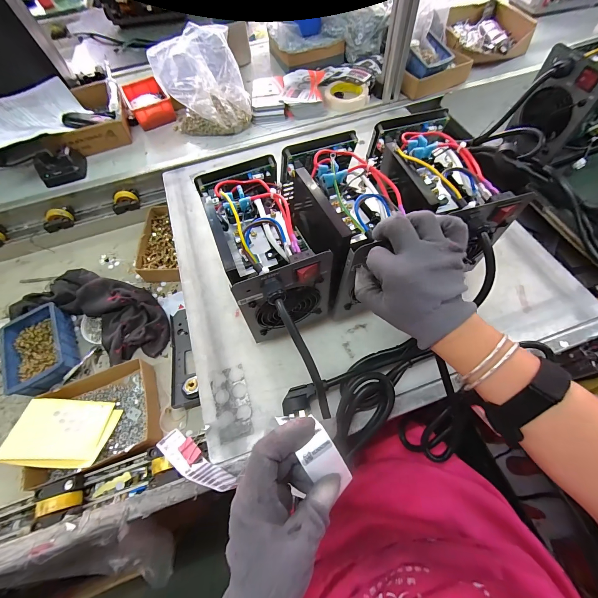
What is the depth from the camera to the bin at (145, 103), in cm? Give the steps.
Edges: (140, 79), (159, 127)
Physical size across the line of sight ≈ 13.2 cm
Size in the image = √((159 - 140)² + (127 - 79)²) = 52 px
Focal length ≈ 290 px
Depth = focal length × physical size / size in the image = 290 × 13.2 / 52 = 73.6 cm
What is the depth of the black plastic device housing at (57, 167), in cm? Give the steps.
Edges: (36, 171), (86, 160)
Physical size across the line of sight ≈ 11.4 cm
Size in the image = √((86 - 36)² + (171 - 160)²) = 51 px
Depth = focal length × physical size / size in the image = 290 × 11.4 / 51 = 64.8 cm
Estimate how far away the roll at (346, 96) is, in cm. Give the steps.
Edges: (323, 97), (369, 97)
Physical size across the line of sight ≈ 11.5 cm
Size in the image = 369 - 323 = 46 px
Depth = focal length × physical size / size in the image = 290 × 11.5 / 46 = 72.5 cm
